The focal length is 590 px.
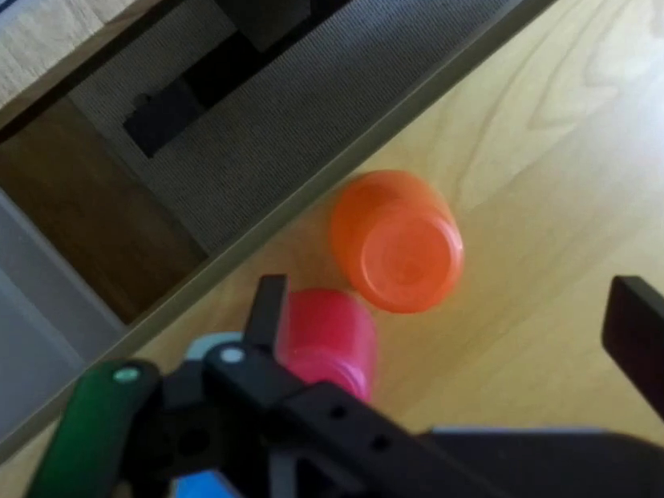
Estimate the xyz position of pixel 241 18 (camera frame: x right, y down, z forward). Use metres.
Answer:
(-0.102, -0.260, 0.660)

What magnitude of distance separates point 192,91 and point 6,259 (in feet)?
1.431

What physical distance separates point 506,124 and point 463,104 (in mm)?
29

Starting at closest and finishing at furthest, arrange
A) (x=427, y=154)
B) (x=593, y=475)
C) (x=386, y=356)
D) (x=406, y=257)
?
(x=593, y=475)
(x=406, y=257)
(x=427, y=154)
(x=386, y=356)

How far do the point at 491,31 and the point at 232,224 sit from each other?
826 millimetres

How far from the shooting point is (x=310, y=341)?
0.304m

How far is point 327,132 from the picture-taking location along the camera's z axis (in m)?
1.101

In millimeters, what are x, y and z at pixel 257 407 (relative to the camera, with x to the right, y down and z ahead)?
(-12, 26, 98)

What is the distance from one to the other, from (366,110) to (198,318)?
0.791 metres

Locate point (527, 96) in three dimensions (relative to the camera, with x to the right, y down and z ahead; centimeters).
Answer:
(11.6, -9.1, 34.8)

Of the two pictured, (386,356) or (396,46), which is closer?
(386,356)

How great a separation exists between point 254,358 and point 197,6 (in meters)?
1.079

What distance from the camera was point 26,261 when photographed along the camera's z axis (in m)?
1.069

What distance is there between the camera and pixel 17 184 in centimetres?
114.2

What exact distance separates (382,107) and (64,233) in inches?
26.16

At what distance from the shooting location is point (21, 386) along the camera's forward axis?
35.88 inches

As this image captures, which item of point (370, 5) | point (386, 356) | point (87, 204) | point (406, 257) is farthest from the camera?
point (87, 204)

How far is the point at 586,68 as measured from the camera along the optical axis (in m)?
0.345

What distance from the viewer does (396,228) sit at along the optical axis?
27.5cm

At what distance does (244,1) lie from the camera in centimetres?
60.6

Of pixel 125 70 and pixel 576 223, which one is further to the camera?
pixel 125 70

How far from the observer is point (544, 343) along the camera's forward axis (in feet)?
1.241
